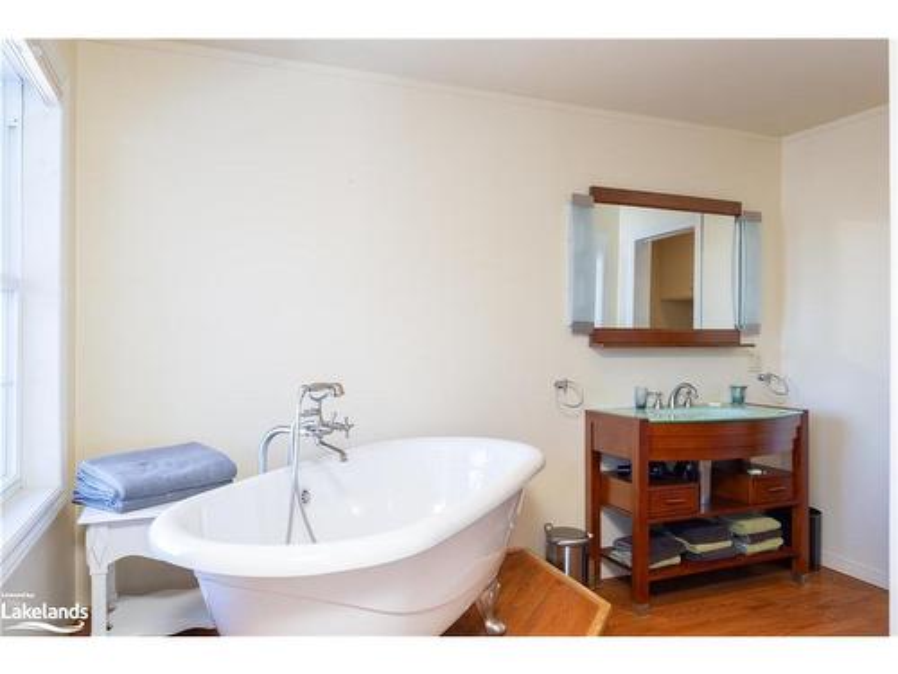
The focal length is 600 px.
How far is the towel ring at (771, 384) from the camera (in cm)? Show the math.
Edges: (759, 372), (787, 395)
Real size: about 20.0 cm
Size in pixels = sqrt((787 - 759)^2 + (395 - 372)^2) = 36 px
Depth = focal length * real size / size in pixels = 600 * 20.0 / 36 = 333.3 cm
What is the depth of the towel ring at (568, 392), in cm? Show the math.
Edges: (555, 393), (584, 393)
Real size: about 14.2 cm
Size in pixels = 584 - 555 = 29 px
Depth = focal length * real size / size in pixels = 600 * 14.2 / 29 = 293.8 cm
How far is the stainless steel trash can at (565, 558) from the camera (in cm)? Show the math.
Edges: (572, 526), (572, 579)
Real size: about 23.8 cm
Size in pixels = 579 - 526 = 53 px
Depth = focal length * real size / size in pixels = 600 * 23.8 / 53 = 269.4 cm
